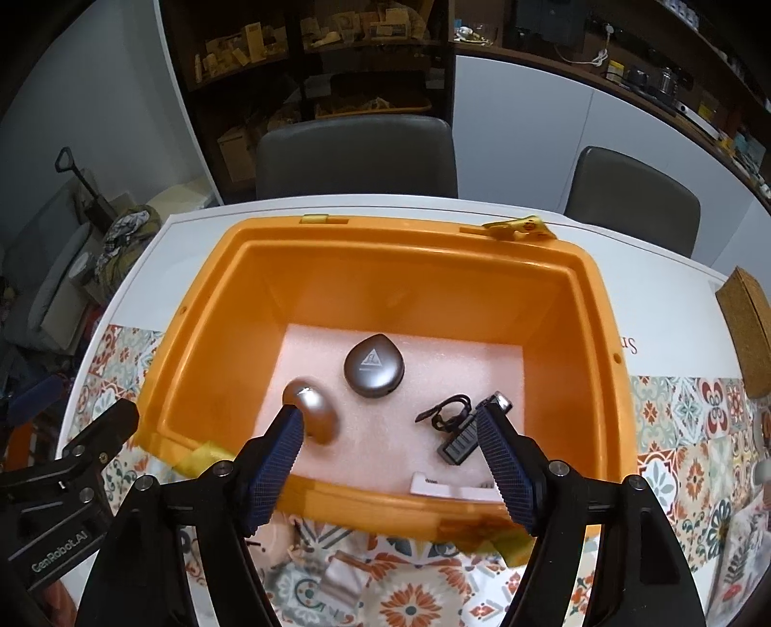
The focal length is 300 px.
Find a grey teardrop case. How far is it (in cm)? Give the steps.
Location: (373, 366)
Endpoints: (349, 386), (398, 350)
Span in pixels = √((398 − 349)² + (386 − 350)²) = 61 px
Physical span ≈ 5.5 cm
Distance from the camera = focal length × physical span ÷ span in pixels = 300 × 5.5 ÷ 61 = 27.0 cm
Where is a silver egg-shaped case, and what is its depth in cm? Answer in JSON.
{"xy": [312, 415], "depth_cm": 20.0}
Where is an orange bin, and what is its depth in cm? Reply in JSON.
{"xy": [597, 308], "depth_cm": 15.9}
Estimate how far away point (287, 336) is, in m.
0.313
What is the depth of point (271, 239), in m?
0.219
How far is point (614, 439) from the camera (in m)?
0.120
